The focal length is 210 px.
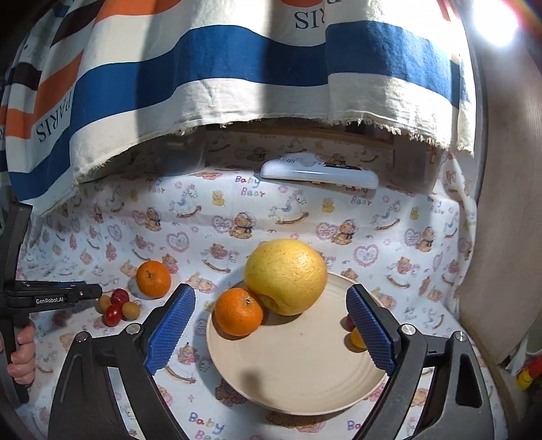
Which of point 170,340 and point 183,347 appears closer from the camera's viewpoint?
point 170,340

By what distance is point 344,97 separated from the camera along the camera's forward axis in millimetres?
160

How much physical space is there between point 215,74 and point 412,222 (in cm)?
29.7

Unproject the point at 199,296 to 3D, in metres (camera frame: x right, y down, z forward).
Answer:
(-0.095, 0.090, 0.254)

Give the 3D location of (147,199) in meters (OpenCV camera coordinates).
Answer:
(-0.170, -0.040, 0.249)

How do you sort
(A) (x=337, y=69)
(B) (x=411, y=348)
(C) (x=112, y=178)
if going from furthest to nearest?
(C) (x=112, y=178)
(A) (x=337, y=69)
(B) (x=411, y=348)

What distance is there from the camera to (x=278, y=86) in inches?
8.58

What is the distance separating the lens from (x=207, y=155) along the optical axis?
1.084 feet

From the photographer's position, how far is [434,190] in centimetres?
26.0

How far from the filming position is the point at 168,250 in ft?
0.919

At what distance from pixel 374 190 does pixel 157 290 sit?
0.300 m

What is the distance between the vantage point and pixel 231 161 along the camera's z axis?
1.052ft

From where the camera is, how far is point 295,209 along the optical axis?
0.803 feet

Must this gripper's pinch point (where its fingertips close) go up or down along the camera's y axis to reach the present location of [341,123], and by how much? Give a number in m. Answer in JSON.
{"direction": "up", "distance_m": 0.138}

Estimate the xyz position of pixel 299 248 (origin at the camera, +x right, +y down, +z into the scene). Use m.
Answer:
(0.028, 0.020, 0.203)

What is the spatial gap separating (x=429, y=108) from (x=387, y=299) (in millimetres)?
250

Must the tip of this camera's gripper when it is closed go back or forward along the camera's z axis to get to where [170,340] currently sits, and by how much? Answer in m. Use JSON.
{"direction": "back", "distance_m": 0.058}

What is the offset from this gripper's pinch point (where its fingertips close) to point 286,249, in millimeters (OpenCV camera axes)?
(14, -16, 71)

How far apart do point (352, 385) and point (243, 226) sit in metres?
0.218

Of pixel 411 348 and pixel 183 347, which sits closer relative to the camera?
pixel 411 348

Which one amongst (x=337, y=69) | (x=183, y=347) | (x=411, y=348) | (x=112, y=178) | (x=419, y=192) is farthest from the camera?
(x=112, y=178)

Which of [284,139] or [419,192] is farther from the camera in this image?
[284,139]

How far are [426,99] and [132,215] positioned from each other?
1.294 ft

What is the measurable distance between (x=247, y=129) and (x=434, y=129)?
11.63 inches

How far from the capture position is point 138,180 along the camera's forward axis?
24.9cm

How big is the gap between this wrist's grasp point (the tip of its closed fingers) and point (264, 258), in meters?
0.072

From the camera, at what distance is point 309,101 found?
23.6cm
